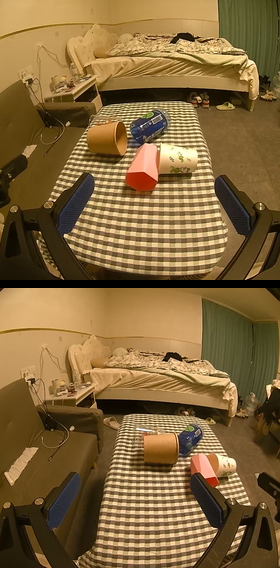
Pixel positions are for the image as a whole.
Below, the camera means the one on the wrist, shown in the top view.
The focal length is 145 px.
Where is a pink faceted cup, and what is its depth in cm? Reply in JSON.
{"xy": [143, 169], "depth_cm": 26.3}
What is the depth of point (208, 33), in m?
2.164
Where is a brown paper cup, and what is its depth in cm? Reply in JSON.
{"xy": [107, 140], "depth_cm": 32.8}
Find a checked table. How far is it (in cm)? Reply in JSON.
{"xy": [150, 228], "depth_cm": 22.2}
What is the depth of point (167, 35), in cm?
188.7
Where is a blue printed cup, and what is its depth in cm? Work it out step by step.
Position in the image: (150, 125)
Edge pixels: (132, 136), (169, 115)
Size in pixels = √((169 - 132)² + (136 - 115)²) = 43 px
Real size ≈ 12.2 cm
Depth = focal length × real size / size in pixels = 145 × 12.2 / 43 = 41.1 cm
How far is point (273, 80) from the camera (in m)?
1.884
